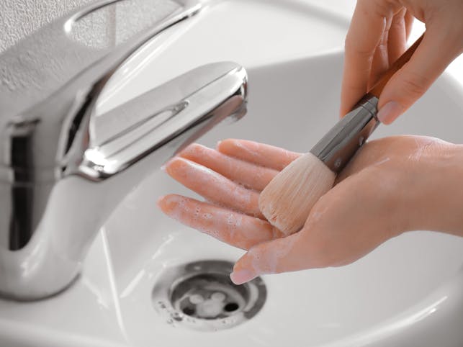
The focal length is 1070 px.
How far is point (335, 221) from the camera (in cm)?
55.9
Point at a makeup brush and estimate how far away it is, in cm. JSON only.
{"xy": [323, 160], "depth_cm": 60.7}
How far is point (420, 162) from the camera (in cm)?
58.2
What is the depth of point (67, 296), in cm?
54.0
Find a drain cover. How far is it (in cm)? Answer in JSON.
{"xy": [206, 296], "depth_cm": 66.2}
